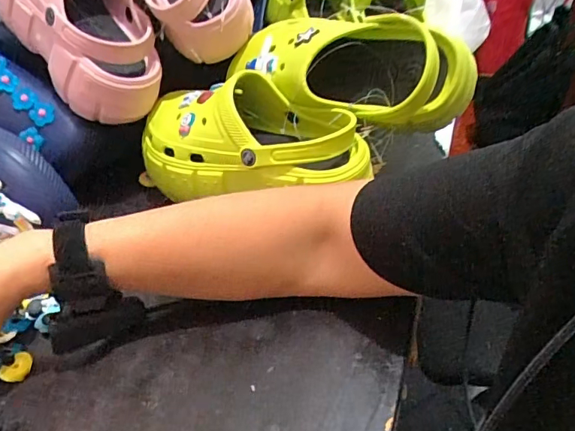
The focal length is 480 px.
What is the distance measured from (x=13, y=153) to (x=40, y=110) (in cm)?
8.1

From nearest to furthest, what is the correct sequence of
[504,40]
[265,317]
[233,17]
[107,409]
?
[107,409], [265,317], [233,17], [504,40]

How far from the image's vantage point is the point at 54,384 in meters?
0.359

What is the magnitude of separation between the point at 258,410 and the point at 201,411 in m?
0.041

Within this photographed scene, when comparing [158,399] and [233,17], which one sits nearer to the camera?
[158,399]

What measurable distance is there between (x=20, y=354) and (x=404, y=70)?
1.391 ft

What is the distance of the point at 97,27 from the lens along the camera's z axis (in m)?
0.505

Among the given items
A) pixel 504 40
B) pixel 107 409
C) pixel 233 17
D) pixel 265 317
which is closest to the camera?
pixel 107 409

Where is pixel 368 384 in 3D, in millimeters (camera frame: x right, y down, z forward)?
(57, 119, 333)

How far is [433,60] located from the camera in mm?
411

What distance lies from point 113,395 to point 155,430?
0.047 meters

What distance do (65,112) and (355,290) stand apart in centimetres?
35.5

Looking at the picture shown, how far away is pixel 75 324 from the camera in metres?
0.358

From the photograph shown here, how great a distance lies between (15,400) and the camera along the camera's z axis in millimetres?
352

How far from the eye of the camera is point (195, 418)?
32.6cm

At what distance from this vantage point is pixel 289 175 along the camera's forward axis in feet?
1.377

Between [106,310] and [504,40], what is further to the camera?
[504,40]

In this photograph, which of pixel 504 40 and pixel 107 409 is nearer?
pixel 107 409

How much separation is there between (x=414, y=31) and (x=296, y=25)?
12.5 cm

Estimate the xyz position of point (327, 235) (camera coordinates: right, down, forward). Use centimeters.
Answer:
(3.0, 1.5, 35.8)

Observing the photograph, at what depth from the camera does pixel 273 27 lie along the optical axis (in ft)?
1.705

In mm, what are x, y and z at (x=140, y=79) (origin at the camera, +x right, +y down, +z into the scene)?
(-144, -133, 469)

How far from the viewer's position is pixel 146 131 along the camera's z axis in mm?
509
